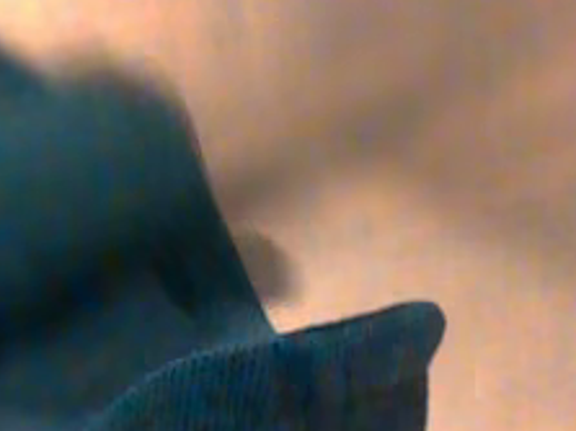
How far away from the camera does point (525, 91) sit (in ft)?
0.95

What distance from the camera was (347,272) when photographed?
27.9 centimetres

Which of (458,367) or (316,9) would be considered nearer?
(458,367)

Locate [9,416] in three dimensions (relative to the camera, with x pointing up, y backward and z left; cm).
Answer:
(-7.0, -27.6, 9.7)

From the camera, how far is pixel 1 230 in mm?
285

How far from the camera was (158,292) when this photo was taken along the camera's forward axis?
11.14 inches

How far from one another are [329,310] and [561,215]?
0.08 meters

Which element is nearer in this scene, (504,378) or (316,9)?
(504,378)

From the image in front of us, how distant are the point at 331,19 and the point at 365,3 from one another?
0.01m

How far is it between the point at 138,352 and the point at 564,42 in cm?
17.1

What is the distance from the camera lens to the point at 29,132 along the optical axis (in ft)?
0.96

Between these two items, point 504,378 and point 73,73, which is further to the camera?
point 73,73

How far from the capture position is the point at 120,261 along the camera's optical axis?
0.28 m

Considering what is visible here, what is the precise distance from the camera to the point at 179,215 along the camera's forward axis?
286 millimetres

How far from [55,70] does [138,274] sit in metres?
0.08

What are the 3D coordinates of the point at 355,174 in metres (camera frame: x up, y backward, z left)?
(0.013, -0.286, -0.021)

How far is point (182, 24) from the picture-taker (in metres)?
0.30

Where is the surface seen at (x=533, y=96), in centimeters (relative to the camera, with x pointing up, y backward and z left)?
(3.7, -28.8, -7.6)

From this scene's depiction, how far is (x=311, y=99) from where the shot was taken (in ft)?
0.96

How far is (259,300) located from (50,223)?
0.08 m

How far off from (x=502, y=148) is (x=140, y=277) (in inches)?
4.91
